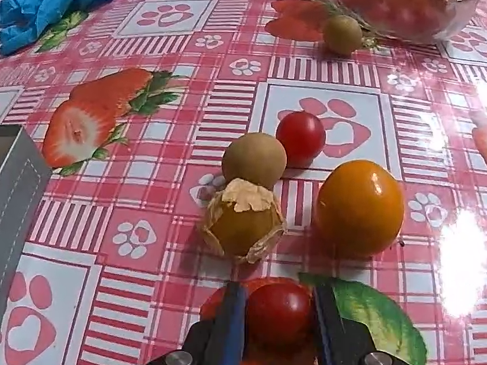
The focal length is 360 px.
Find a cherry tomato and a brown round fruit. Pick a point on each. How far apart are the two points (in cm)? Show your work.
Cherry tomato: at (300, 131), depth ≈ 15.3 cm
Brown round fruit: at (341, 33), depth ≈ 20.4 cm
Difference across the image ≈ 8.1 cm
Depth difference = 20.4 - 15.3 = 5.1 cm
Distance = sqrt(difference across the image^2 + depth difference^2) = sqrt(8.1^2 + 5.1^2) = 9.6 cm
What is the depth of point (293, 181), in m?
0.160
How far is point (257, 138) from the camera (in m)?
0.144
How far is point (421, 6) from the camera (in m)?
0.190
